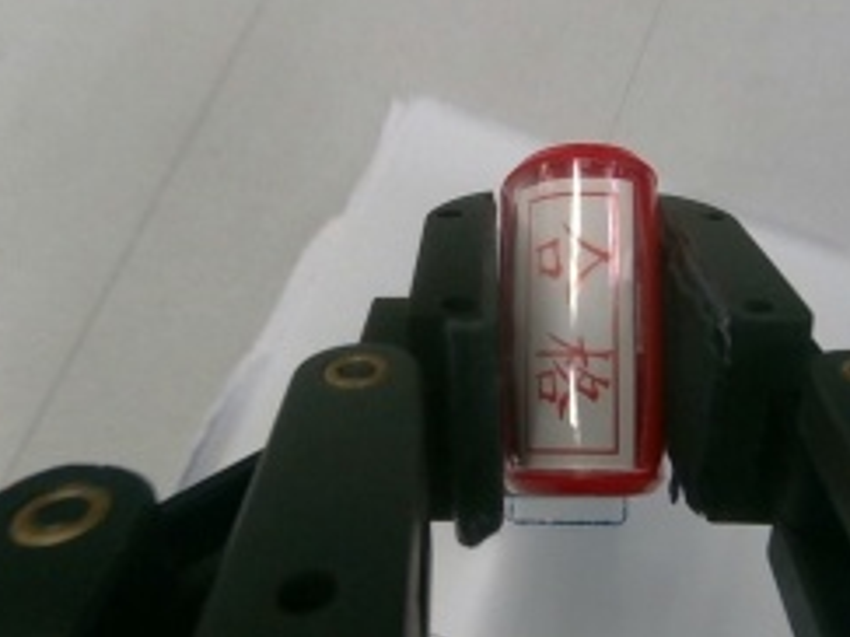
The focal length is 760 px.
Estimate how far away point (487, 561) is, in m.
0.151
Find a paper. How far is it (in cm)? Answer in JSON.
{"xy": [683, 610], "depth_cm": 15.0}
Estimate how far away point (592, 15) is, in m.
0.187
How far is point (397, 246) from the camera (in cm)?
16.8
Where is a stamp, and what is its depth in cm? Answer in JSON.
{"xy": [578, 330], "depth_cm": 10.3}
